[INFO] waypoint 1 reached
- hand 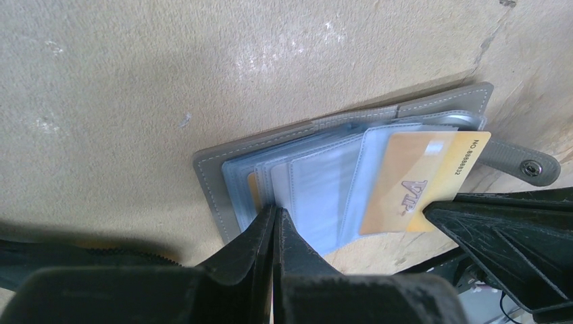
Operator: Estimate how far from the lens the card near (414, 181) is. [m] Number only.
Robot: 0.166
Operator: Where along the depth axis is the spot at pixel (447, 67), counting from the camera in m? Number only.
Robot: 0.147
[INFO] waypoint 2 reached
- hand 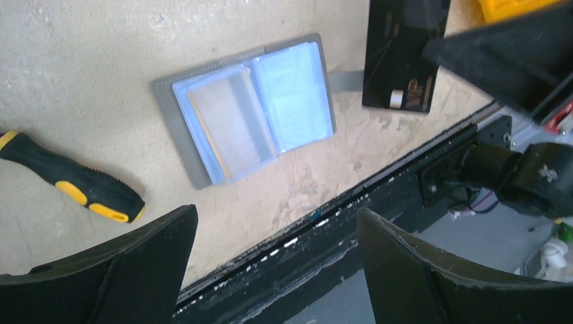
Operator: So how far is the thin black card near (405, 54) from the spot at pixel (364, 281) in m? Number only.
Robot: 0.337
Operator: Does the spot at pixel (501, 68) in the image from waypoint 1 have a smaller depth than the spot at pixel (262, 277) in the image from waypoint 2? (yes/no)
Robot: Yes.
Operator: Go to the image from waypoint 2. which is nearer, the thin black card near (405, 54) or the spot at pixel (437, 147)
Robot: thin black card near (405, 54)
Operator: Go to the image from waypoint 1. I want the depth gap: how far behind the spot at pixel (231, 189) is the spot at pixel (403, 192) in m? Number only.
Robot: 0.030
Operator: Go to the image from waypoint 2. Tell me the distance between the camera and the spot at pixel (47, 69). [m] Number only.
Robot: 0.199
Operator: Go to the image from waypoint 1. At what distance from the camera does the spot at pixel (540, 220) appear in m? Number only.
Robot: 0.153
